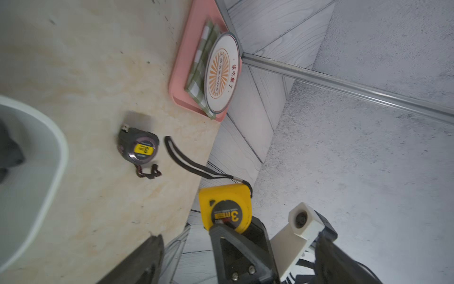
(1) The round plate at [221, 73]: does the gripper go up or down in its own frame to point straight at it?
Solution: up
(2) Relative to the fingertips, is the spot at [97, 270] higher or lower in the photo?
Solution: lower
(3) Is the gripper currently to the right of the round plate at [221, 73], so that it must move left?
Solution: yes
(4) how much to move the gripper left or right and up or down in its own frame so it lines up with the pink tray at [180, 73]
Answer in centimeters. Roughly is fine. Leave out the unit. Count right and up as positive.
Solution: [-11, 7]
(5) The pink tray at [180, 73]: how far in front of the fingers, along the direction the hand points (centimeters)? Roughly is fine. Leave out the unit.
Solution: 30
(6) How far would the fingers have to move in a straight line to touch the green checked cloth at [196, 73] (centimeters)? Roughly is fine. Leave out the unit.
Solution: 35
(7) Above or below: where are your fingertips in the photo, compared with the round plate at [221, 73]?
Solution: below
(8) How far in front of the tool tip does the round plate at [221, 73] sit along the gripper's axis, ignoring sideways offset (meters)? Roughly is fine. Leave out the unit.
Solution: 0.44
